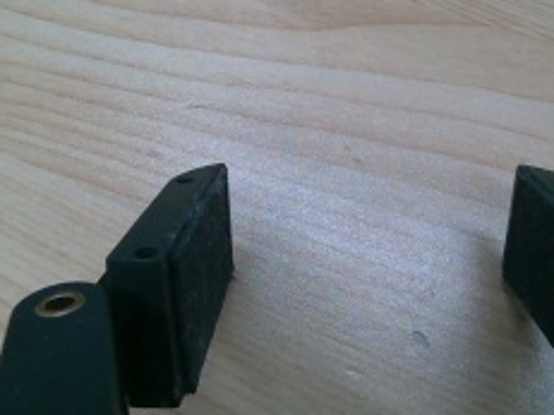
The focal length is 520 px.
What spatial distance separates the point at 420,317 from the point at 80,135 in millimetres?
89

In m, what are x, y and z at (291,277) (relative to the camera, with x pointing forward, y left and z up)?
(0.108, -0.003, -0.014)

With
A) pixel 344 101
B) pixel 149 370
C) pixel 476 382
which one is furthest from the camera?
pixel 344 101

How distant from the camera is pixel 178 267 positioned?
0.225ft

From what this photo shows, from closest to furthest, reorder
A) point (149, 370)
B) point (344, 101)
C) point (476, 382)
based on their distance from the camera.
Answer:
point (149, 370)
point (476, 382)
point (344, 101)

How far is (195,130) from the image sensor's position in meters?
0.126

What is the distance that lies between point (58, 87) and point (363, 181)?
0.264ft

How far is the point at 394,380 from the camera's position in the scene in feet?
0.318

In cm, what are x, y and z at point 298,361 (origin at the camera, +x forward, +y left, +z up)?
(10.0, -0.4, -2.9)

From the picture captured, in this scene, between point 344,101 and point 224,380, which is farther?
point 344,101

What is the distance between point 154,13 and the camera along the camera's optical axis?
14.5 cm

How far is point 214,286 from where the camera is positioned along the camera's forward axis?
0.086 metres

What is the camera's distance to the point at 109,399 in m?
0.052

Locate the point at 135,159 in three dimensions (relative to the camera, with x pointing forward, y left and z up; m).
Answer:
(0.124, 0.032, 0.011)

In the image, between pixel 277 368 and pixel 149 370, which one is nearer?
pixel 149 370

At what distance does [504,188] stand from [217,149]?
2.62 inches

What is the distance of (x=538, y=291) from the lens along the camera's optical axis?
7.9cm

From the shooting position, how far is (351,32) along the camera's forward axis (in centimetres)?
13.7

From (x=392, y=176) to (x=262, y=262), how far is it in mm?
35

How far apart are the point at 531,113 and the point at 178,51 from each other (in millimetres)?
91

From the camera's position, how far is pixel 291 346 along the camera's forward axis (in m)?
0.101

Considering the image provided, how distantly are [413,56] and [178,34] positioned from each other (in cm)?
6.3
